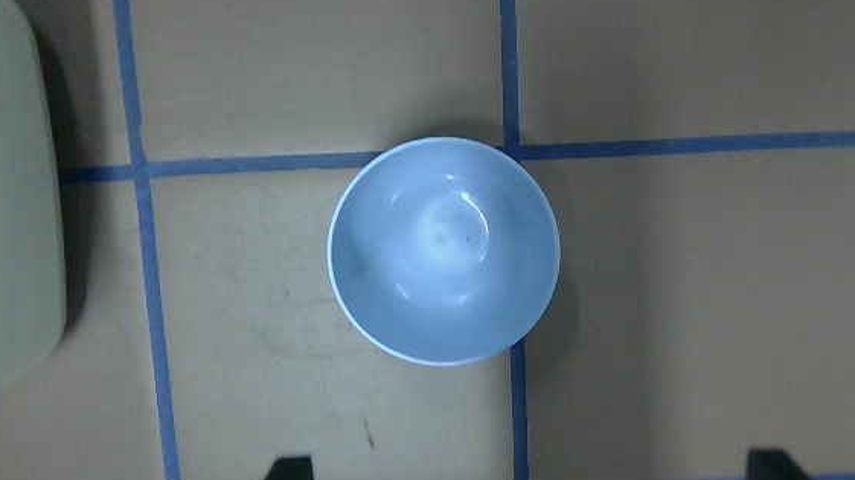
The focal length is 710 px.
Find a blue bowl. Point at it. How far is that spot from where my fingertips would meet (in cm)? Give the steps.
Where the fingertips would meet: at (525, 466), depth: about 16.0 cm
Blue bowl: at (444, 247), depth: about 46.6 cm
Forward = object depth - fingertip depth = 46.6 - 16.0 = 30.6 cm
Right of the fingertips: about -3.0 cm
Down from the fingertips: about -3.5 cm
Distance = sqrt(forward^2 + right^2 + down^2) = sqrt(30.6^2 + (-3.0)^2 + (-3.5)^2) = 30.9 cm
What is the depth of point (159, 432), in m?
0.488
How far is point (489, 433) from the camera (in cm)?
48.9
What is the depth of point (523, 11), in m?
0.445
